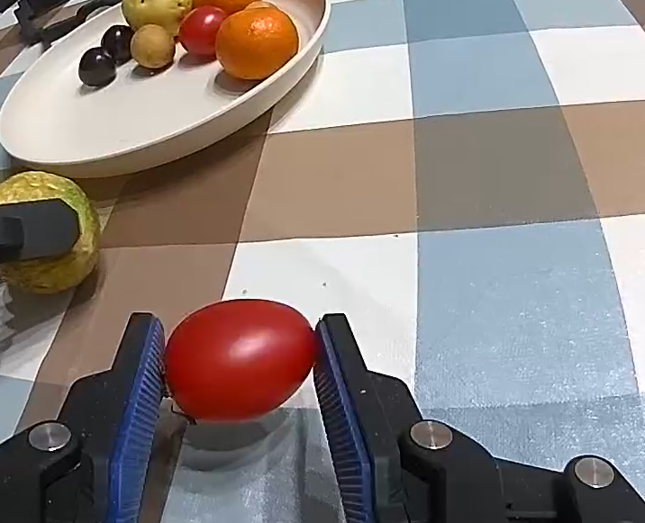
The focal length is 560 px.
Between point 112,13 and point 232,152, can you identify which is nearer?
point 232,152

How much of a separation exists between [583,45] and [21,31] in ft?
1.692

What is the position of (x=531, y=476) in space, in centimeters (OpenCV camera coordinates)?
(3.5, 3.5, 8.1)

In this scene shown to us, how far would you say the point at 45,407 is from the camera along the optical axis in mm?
179

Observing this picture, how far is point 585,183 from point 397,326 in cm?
9.4

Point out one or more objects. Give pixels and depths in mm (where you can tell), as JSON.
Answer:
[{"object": "red tomato", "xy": [240, 361], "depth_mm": 119}, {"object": "plate", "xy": [68, 143]}]

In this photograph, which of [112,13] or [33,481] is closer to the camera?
[33,481]

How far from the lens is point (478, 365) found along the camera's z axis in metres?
0.162

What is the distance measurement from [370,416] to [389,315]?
92 mm

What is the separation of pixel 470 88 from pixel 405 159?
0.058 m

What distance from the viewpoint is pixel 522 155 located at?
0.696 feet

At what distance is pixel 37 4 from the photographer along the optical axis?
0.479m

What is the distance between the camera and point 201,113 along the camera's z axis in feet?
0.900

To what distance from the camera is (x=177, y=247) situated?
0.720 ft

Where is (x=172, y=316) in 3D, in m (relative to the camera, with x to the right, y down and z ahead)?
(-0.054, 0.021, 0.197)

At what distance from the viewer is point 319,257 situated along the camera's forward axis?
7.95 inches

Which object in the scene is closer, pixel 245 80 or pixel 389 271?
pixel 389 271

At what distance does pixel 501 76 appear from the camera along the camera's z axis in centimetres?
24.9
